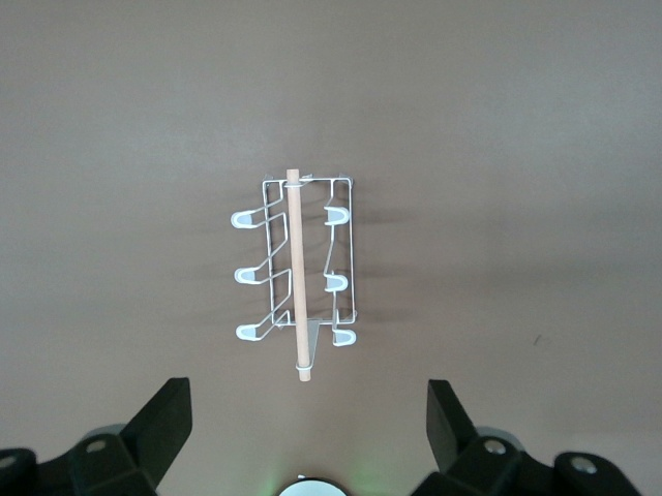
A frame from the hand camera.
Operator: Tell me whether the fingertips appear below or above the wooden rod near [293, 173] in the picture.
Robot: below
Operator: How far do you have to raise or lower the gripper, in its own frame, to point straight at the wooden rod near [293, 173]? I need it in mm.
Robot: up by 123mm
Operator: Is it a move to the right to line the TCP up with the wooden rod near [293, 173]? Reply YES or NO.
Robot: NO
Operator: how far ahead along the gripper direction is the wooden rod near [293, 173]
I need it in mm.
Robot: 277mm
